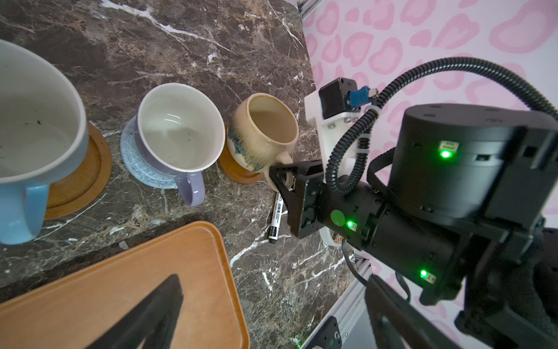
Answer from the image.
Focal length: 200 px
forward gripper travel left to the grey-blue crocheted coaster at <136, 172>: 15.5 cm
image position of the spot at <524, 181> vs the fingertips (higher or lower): Higher
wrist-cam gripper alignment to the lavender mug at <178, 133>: Left: 13.3 cm and up: 1.1 cm
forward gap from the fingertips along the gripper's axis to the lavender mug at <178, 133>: 21.0 cm
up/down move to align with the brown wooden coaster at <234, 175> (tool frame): Down: 6.1 cm
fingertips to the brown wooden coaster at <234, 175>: 24.3 cm
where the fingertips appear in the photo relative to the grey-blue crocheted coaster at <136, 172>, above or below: Below
